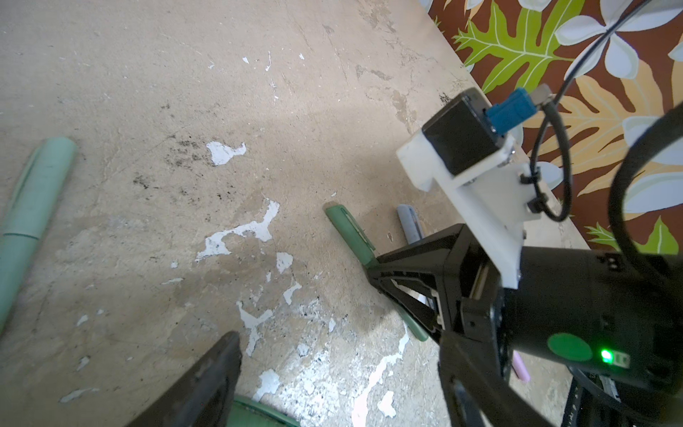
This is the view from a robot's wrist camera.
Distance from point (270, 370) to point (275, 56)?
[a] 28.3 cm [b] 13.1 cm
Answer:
a
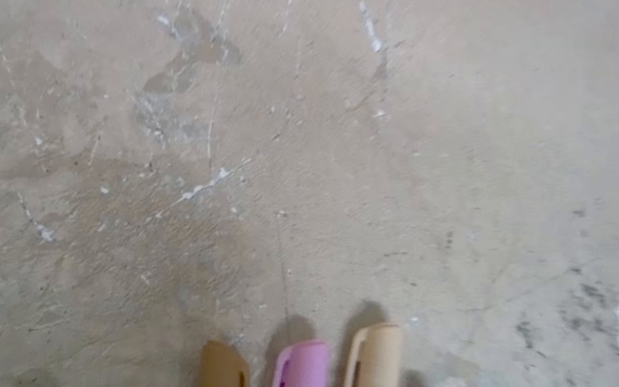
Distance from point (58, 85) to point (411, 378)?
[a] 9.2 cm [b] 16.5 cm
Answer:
b
